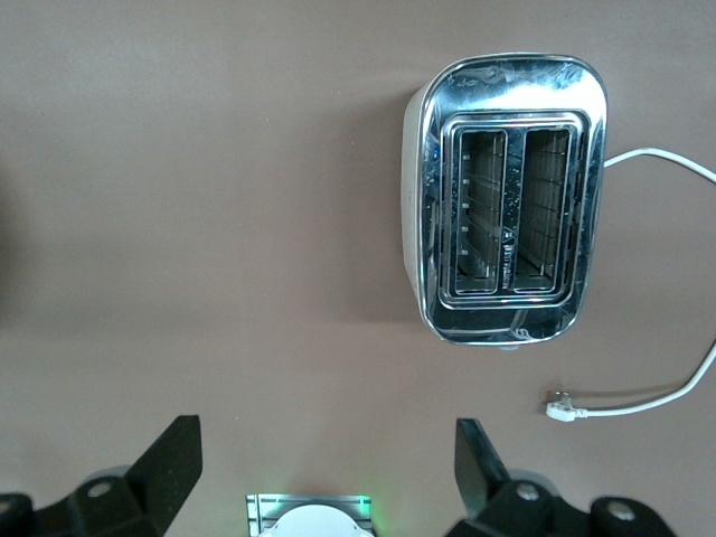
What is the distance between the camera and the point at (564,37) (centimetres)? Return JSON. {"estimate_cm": 48.8}
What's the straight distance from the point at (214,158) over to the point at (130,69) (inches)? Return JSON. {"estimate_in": 5.2}
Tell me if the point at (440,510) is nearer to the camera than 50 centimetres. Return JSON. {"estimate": false}
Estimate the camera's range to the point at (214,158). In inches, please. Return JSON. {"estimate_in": 20.6}
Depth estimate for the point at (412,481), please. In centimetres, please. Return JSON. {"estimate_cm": 67.2}
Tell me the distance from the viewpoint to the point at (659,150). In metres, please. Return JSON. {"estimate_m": 0.524}
